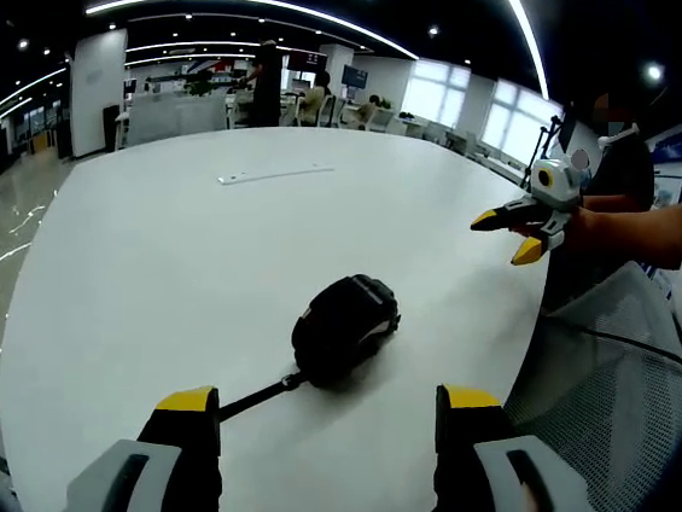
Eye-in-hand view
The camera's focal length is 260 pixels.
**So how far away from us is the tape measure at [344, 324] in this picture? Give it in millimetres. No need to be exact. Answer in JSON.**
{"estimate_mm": 168}

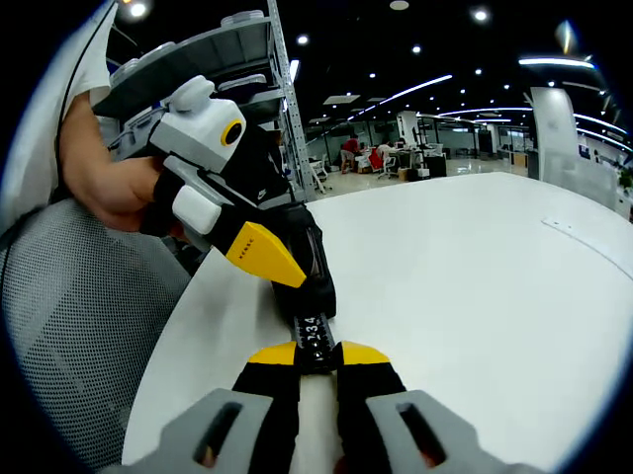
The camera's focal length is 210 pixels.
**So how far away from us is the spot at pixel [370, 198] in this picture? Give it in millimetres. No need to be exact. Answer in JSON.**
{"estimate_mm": 486}

